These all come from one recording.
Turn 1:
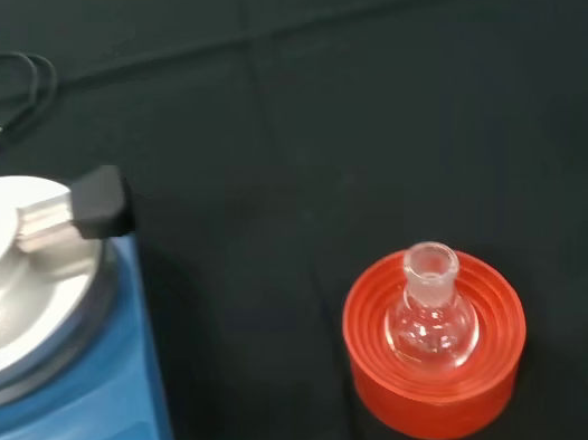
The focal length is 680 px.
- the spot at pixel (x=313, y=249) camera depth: 464 millimeters.
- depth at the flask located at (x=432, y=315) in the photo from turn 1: 345 millimeters.
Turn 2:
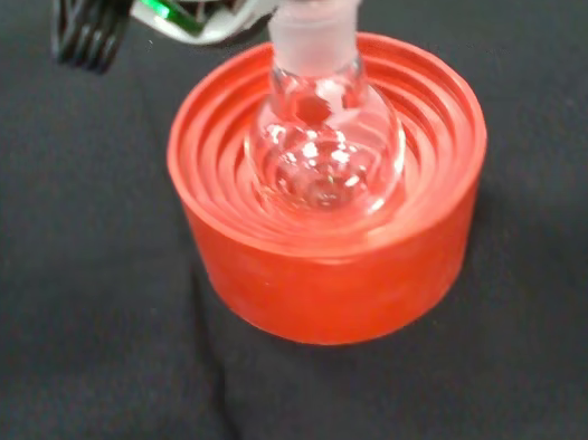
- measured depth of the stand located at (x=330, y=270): 180 millimeters.
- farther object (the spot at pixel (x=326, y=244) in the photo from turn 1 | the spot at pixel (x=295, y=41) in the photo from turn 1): The spot at pixel (x=295, y=41) in the photo from turn 1.
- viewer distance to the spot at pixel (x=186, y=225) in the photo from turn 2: 250 millimeters.
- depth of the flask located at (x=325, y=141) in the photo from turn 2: 194 millimeters.
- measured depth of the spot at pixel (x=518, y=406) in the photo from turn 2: 197 millimeters.
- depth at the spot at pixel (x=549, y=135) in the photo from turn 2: 262 millimeters.
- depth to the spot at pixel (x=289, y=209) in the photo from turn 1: 490 millimeters.
